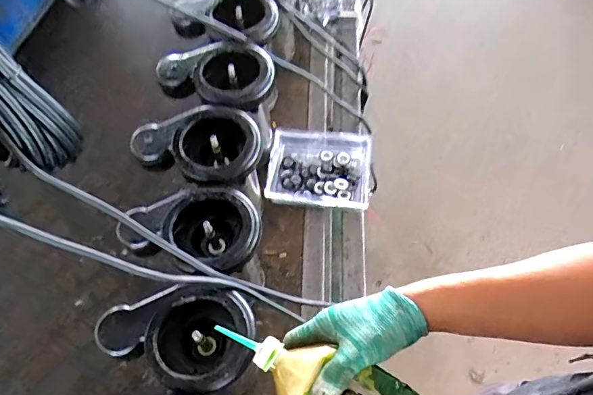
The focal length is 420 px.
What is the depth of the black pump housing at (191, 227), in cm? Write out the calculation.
Edges: (126, 211), (261, 237)
True span ≈ 17.2 cm
Span in the image = √((261 - 126)² + (237 - 211)²) = 137 px
Depth = focal length × true span / span in the image = 420 × 17.2 / 137 = 52.7 cm
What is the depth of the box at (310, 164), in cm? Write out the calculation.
Edges: (267, 171), (371, 171)
True span ≈ 18.3 cm
Span in the image = 371 - 267 = 104 px
Depth = focal length × true span / span in the image = 420 × 18.3 / 104 = 73.9 cm
